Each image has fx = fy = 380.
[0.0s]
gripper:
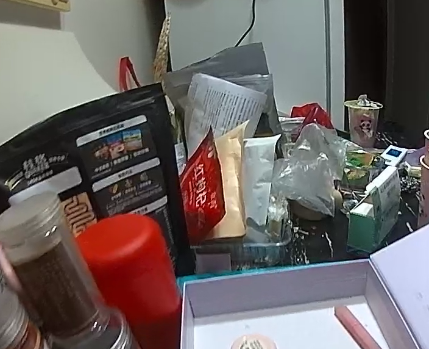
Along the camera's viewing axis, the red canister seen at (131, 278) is 32.8 cm out.
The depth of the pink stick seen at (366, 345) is 34.1 cm.
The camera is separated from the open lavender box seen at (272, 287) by 41.8 cm.
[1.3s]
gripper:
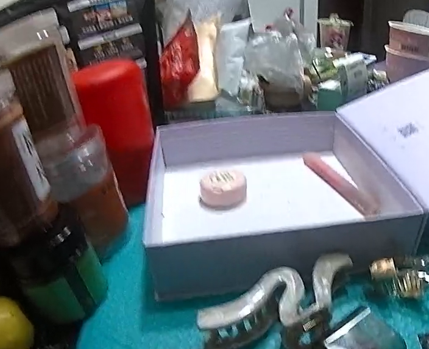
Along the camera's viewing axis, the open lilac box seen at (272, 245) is 26.8 cm out.
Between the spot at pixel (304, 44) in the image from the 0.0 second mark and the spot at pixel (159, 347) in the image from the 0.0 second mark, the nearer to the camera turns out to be the spot at pixel (159, 347) in the image from the 0.0 second mark.
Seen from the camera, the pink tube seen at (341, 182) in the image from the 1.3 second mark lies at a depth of 39.2 cm.
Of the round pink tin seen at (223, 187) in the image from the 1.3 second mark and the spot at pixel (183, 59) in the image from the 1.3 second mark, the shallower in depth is the round pink tin seen at (223, 187) in the image from the 1.3 second mark.
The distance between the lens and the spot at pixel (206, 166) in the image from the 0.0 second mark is 52.1 cm.
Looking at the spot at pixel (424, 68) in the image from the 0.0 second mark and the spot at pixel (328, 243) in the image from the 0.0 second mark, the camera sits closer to the spot at pixel (328, 243) in the image from the 0.0 second mark.
